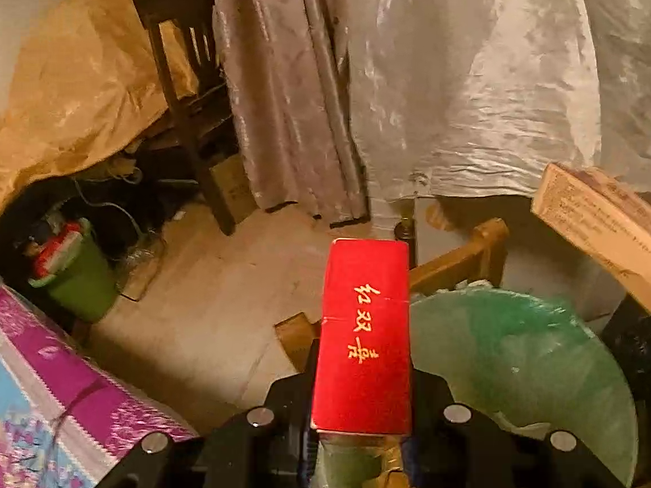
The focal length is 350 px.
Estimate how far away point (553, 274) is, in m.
0.622
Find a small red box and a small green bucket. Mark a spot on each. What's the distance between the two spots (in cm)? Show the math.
Small red box: pixel (361, 394), depth ≈ 7.8 cm
Small green bucket: pixel (83, 287), depth ≈ 97.6 cm
Offset across the image ≈ 101.0 cm
Depth offset = 97.6 − 7.8 = 89.8 cm
Distance = √(offset across the image² + depth offset²) = √(101.0² + 89.8²) = 135.1 cm
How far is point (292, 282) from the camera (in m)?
1.098
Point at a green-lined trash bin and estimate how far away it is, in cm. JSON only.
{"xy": [513, 356], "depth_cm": 31.7}
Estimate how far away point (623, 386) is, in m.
0.203
